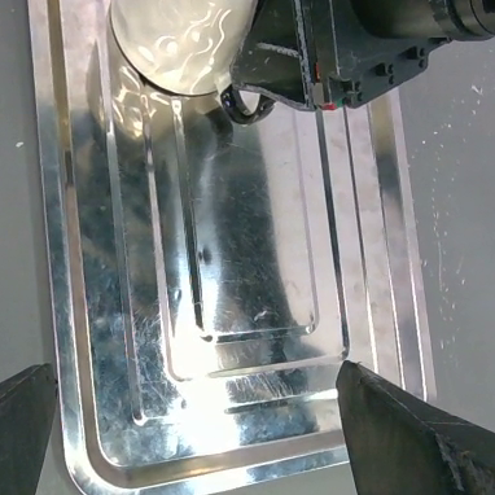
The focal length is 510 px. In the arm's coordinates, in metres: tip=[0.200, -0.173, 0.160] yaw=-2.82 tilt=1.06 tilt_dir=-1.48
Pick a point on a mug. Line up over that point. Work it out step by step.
Mug: pixel (182, 44)
Spot straight below the gripper: (97, 381)
Gap right in the image ≈ 0.031 m
Gap up in the image ≈ 0.182 m
Image right, in the arm's axes = (cos(yaw), sin(yaw)) = (cos(-2.82), sin(-2.82)) = (-0.949, -0.316)
Image up, in the arm's axes = (-sin(yaw), cos(yaw)) = (0.316, -0.949)
Move = gap right * image right + gap up * image up = 0.031 * (-0.949, -0.316) + 0.182 * (0.316, -0.949) = (0.028, -0.183) m
Target = tip + move = (0.200, -0.173) + (0.028, -0.183) = (0.228, -0.356) m
Length of the move = sqrt(0.028^2 + (-0.183)^2) = 0.185 m
Lined up to begin with (within 0.02 m)? 0.185 >= 0.02, so no
